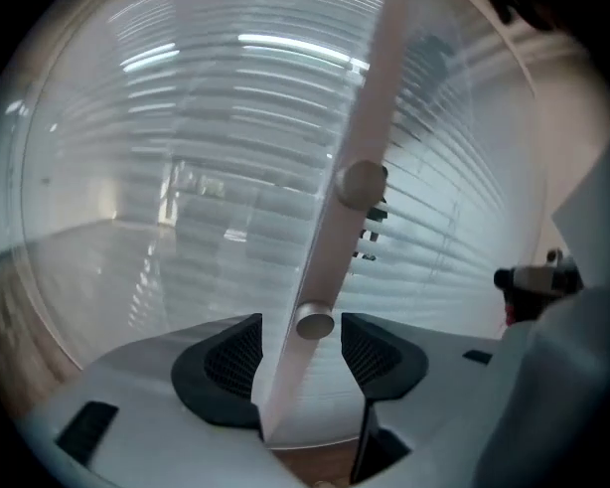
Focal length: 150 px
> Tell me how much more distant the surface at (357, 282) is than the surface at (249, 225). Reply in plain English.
In this image, the surface at (357, 282) is behind the surface at (249, 225) by roughly 3.0 cm.
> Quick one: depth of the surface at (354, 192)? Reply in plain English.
Along the camera's viewing axis, the surface at (354, 192) is 9.5 cm out.
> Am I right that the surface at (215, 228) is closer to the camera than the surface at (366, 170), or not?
no
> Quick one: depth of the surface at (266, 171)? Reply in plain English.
From the viewpoint of this photo, the surface at (266, 171) is 11.3 cm away.
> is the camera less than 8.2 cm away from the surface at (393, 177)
no
